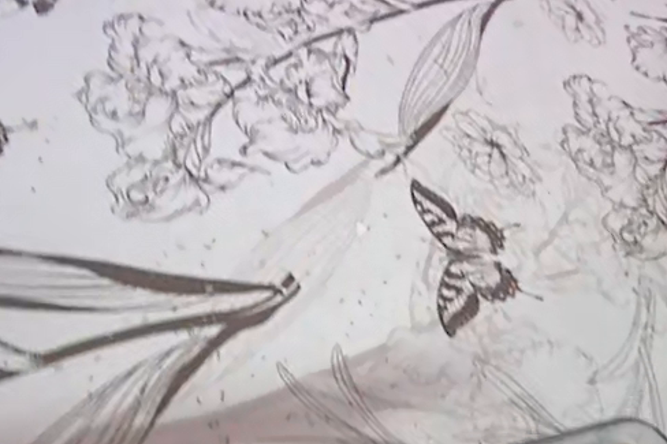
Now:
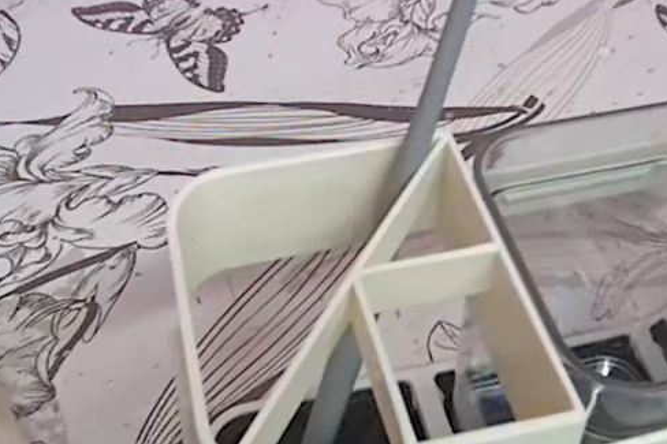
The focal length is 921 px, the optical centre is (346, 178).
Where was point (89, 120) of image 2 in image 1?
out of view
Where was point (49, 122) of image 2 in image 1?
out of view
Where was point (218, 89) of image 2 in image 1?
out of view
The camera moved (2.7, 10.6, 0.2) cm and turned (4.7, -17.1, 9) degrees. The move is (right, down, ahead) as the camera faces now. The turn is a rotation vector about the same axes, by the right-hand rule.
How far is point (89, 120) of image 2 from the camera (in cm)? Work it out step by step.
Same point in image 1: out of view, so can't triangulate
Estimated depth ~ 40.0 cm
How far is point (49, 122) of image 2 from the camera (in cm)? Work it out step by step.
Same point in image 1: out of view, so can't triangulate
Estimated depth ~ 39.9 cm
